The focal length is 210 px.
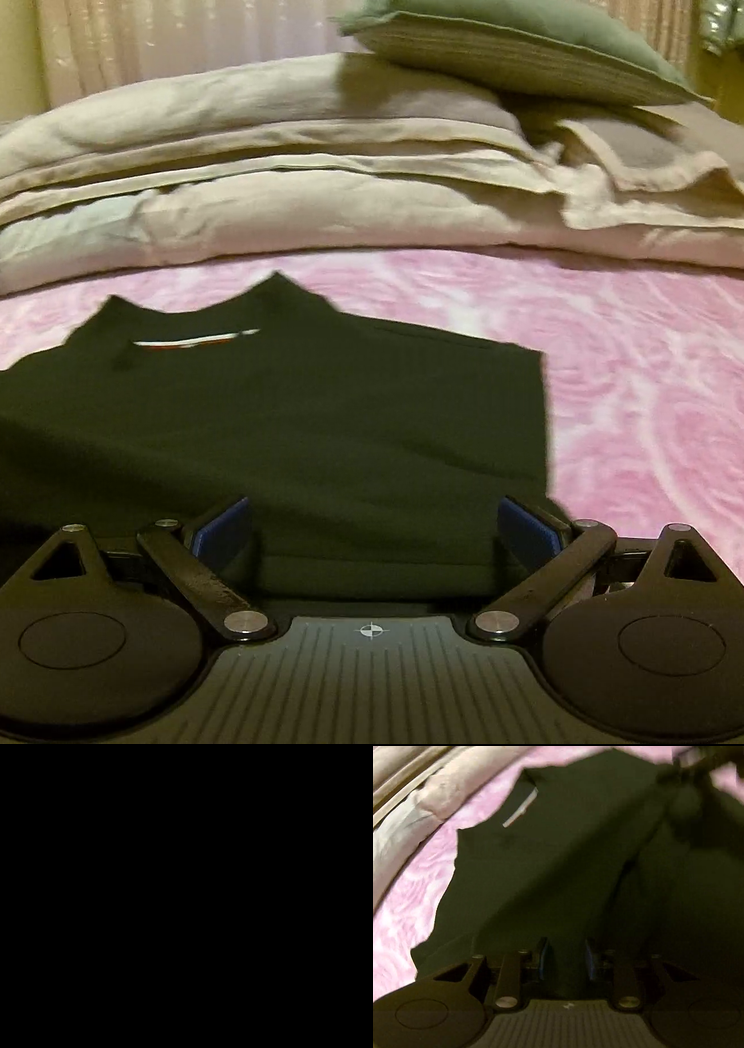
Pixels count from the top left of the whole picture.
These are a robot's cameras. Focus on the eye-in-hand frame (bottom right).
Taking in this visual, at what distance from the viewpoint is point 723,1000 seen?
0.049 m

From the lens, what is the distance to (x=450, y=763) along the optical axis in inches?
12.07

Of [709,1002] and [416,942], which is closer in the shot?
[709,1002]

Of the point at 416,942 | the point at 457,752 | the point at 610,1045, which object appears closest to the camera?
the point at 610,1045

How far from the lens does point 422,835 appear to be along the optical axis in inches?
11.73

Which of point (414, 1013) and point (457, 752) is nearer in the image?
point (414, 1013)

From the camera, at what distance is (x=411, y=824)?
0.276m

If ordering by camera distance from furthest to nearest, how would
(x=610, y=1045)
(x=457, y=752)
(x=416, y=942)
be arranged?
(x=457, y=752)
(x=416, y=942)
(x=610, y=1045)

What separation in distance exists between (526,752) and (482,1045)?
0.502m

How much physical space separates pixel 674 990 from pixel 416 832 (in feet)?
1.287

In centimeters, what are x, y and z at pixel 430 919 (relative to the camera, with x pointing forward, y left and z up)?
(23.5, 16.8, -2.8)

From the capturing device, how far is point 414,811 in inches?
10.75

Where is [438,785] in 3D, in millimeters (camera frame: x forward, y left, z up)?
(292, 219, 199)

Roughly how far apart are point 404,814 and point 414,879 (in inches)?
4.58

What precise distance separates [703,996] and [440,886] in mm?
294

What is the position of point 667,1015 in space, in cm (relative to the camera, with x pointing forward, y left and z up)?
(5.0, -3.3, -3.6)

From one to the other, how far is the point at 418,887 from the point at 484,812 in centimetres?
15.6

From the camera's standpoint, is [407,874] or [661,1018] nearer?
[661,1018]

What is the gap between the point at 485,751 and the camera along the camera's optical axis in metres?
0.329

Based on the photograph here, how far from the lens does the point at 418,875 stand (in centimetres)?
27.8

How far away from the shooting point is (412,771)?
0.280m

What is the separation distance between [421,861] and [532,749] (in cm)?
33.9

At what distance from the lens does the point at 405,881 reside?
0.280 m
